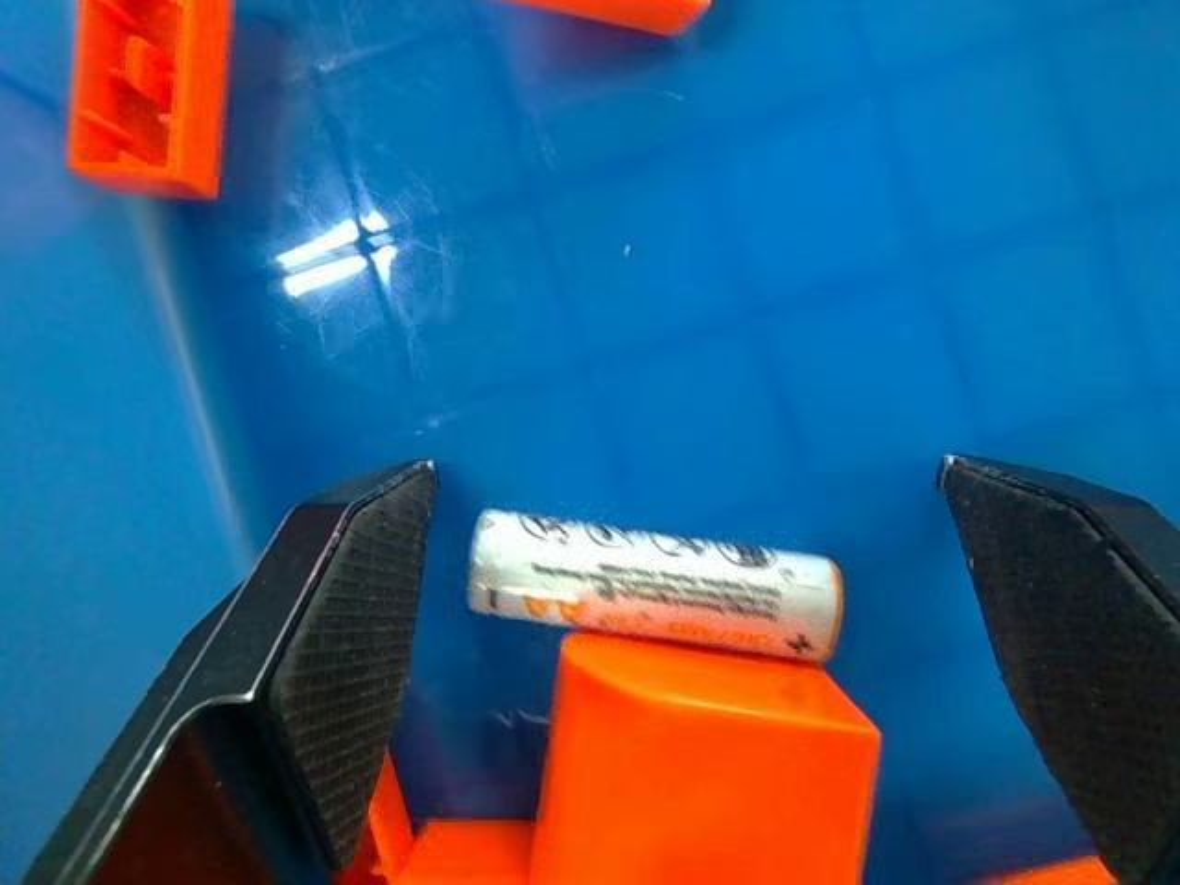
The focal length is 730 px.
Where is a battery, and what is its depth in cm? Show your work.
Location: (563, 572)
Opposite edges: (472, 558), (841, 612)
Apparent size = sqrt((841 - 472)**2 + (612 - 558)**2) = 373 px
True size ~ 4.8 cm
Distance = focal length * true size / apparent size = 730 * 4.8 / 373 = 9.4 cm
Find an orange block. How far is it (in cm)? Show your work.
Location: (703, 766)
Opposite edges: (548, 756), (871, 801)
Apparent size = sqrt((871 - 548)**2 + (801 - 756)**2) = 326 px
True size ~ 3.6 cm
Distance = focal length * true size / apparent size = 730 * 3.6 / 326 = 8.1 cm
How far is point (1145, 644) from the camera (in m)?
0.064
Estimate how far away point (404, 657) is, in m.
0.086
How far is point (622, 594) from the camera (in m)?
0.095
